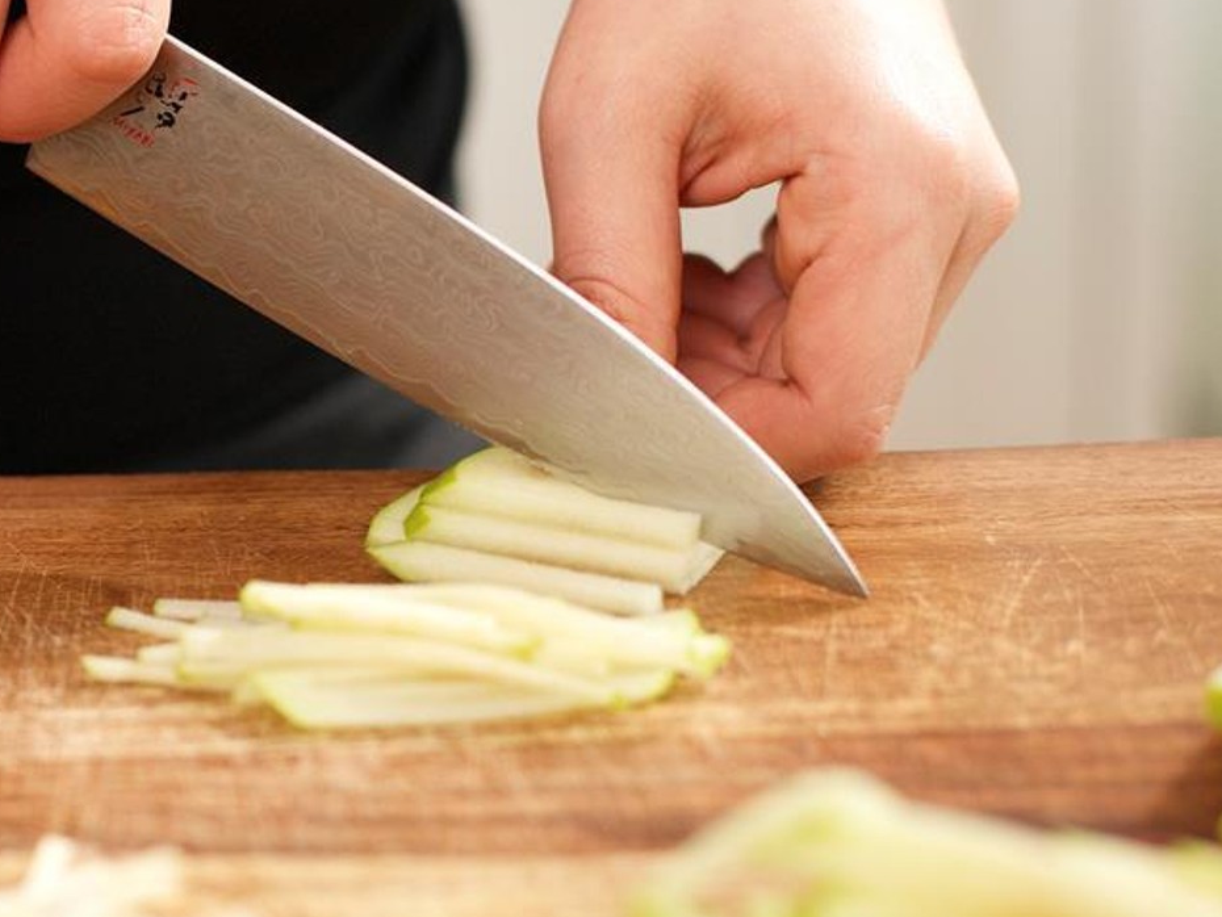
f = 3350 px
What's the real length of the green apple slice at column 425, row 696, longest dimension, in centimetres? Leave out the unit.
7.8
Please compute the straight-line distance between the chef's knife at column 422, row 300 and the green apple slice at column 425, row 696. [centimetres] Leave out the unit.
10.3
